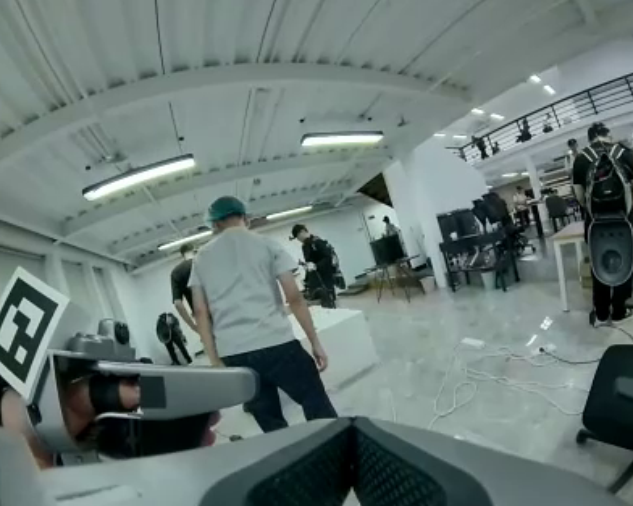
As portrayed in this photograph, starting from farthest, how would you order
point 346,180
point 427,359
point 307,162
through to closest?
1. point 346,180
2. point 307,162
3. point 427,359

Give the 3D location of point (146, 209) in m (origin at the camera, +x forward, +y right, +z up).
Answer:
(3.795, -2.826, 0.797)

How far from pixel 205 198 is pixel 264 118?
223.5 centimetres

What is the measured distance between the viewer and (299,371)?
108.0cm

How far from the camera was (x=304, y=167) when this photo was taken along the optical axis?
13.423ft

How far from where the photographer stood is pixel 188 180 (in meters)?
3.47

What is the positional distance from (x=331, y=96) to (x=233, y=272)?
8.130ft

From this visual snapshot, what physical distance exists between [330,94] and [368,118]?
96.6 cm

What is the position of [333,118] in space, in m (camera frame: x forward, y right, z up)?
(3.184, 0.184, 1.815)

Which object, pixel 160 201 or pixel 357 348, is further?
pixel 160 201

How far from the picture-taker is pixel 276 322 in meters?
1.13

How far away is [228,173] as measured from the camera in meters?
3.68

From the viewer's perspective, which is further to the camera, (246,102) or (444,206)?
(444,206)

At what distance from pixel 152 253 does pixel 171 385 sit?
21.348ft

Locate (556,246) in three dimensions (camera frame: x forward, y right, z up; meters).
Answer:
(1.623, 2.177, 0.163)

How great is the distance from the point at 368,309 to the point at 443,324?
2065mm

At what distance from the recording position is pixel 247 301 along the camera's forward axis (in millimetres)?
1120

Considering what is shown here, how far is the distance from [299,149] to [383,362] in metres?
3.33

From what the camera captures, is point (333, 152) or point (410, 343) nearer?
point (410, 343)

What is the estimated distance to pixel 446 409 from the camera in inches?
47.75

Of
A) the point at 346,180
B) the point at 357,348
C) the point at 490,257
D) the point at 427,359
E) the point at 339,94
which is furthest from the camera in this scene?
the point at 346,180

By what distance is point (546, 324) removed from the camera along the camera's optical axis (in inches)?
61.42

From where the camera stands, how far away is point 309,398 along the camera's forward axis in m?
1.06
